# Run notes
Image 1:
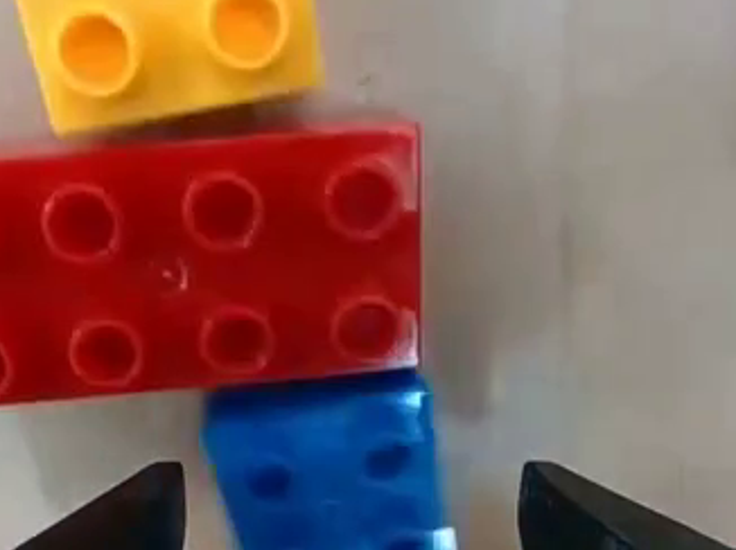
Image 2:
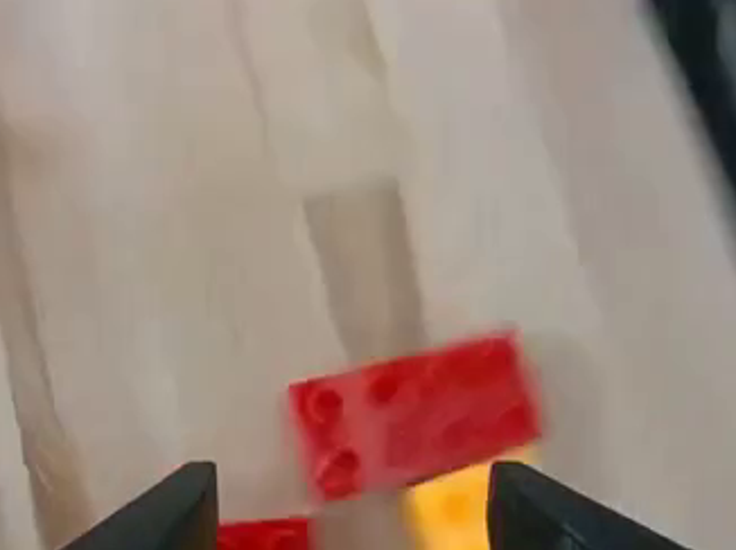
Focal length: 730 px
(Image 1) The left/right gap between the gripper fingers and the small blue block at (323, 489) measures 0.6 centimeters to the left.
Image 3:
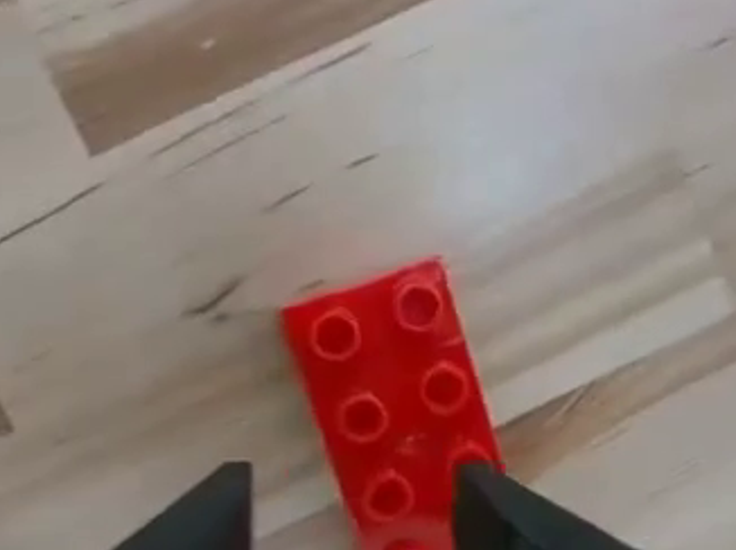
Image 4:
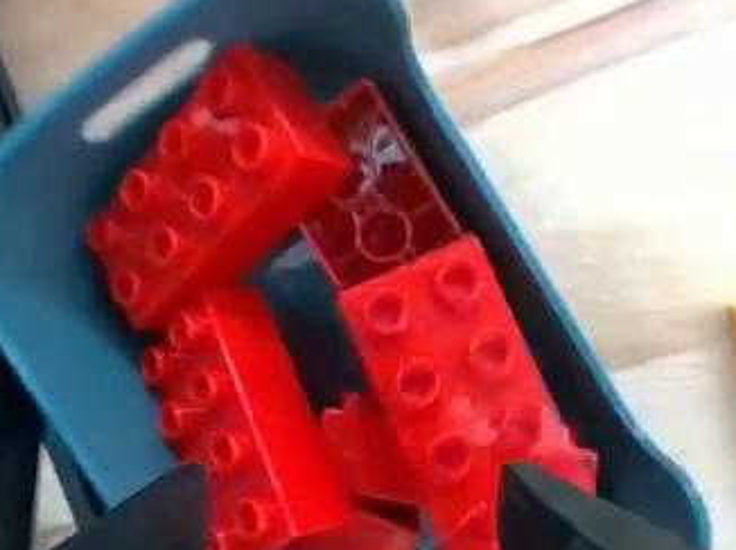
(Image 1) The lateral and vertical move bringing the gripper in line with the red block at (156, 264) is 2.6 centimeters to the left and 3.8 centimeters up.
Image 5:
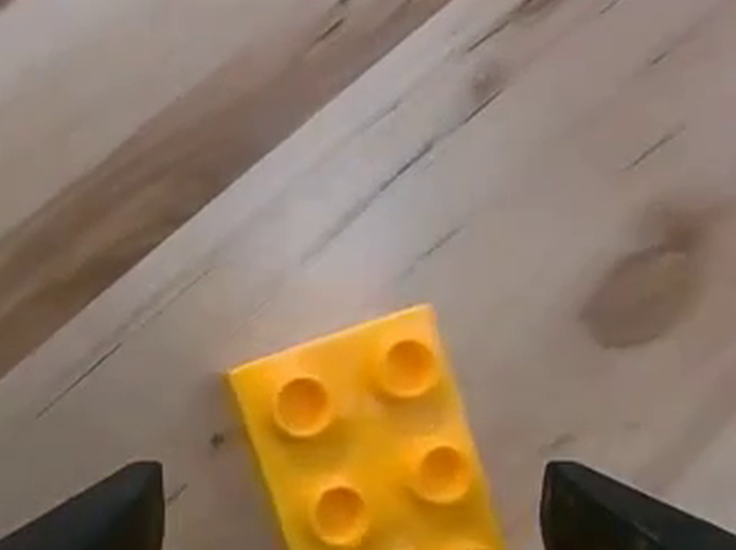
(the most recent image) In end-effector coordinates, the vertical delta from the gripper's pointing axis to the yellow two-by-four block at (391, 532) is 0.4 centimeters down.
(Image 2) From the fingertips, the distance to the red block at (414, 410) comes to 8.5 centimeters.
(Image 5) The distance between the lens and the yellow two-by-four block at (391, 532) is 10.8 centimeters.
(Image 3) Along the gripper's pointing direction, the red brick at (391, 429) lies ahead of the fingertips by 3.8 centimeters.
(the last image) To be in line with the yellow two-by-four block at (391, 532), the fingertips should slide 0.4 centimeters to the right.
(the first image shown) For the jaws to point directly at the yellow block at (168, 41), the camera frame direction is up.
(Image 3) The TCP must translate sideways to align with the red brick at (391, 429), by 0.9 centimeters to the right.
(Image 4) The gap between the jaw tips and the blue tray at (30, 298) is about 9.3 centimeters.
